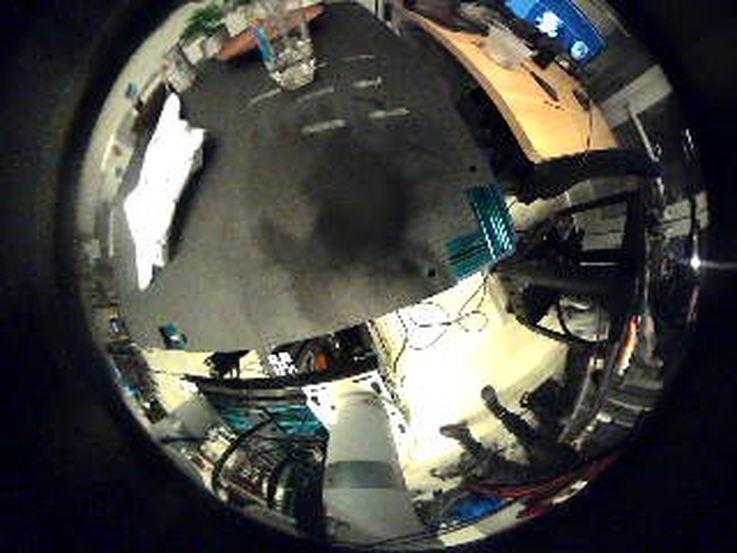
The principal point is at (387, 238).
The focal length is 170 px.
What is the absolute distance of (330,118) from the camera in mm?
172

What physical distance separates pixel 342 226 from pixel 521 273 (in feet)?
2.99

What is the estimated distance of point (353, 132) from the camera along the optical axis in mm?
173

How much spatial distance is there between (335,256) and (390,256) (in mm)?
53

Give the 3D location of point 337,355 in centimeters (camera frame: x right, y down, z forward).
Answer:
(-21.5, 48.0, 56.6)

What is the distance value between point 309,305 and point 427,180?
174 millimetres

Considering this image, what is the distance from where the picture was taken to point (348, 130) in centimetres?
17.3

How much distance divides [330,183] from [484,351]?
1403 millimetres

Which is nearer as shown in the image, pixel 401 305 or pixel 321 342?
pixel 401 305

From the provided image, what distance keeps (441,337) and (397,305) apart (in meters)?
1.03

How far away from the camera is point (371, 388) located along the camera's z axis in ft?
0.68

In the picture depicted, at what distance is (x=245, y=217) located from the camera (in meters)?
0.15

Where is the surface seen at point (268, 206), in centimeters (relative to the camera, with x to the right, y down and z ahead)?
(-13.0, -2.9, 15.4)

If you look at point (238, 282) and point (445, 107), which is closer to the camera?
point (238, 282)

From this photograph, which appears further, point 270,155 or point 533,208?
point 533,208

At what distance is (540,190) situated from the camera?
503 mm

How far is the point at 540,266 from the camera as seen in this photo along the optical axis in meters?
0.62

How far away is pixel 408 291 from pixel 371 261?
0.152 ft

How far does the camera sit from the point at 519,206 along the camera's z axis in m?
1.06

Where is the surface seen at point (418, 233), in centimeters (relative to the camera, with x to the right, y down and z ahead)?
(2.6, 0.0, 16.9)

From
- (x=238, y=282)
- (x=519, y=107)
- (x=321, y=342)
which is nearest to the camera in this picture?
(x=238, y=282)

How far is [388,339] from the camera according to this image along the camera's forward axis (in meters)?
0.94

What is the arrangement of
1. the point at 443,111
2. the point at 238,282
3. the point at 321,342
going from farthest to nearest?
the point at 321,342 > the point at 443,111 > the point at 238,282
